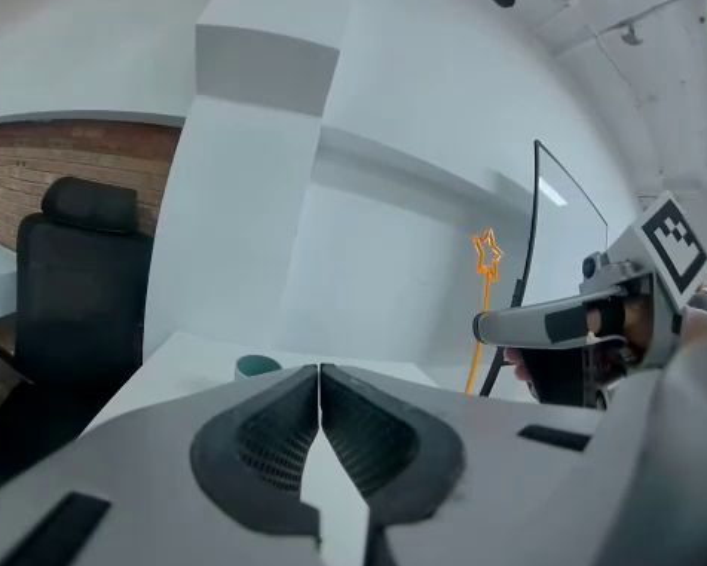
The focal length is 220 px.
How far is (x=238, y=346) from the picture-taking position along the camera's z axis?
587 mm

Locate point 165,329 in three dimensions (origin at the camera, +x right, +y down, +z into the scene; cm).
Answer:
(-55.2, 15.6, 52.7)

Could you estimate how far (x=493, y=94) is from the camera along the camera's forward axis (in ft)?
2.639

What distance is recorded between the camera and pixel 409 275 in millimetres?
960

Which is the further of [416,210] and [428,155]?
[416,210]

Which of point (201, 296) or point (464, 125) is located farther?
point (464, 125)

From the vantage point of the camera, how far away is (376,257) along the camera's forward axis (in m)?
0.897

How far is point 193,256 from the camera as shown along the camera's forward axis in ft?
1.718

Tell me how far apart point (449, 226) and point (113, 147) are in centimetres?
149.7

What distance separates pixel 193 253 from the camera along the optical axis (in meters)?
0.522

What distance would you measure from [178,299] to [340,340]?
2.029 ft

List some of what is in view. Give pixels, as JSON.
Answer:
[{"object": "cup", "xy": [257, 369]}, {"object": "black office chair", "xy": [75, 314]}]

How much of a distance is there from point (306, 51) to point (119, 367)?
3.733 feet

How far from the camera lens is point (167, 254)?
49.7cm

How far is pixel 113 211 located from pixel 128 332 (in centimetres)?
40.8

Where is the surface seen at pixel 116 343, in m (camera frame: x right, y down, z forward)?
(-0.753, 0.230, 0.482)

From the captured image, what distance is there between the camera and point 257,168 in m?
0.536
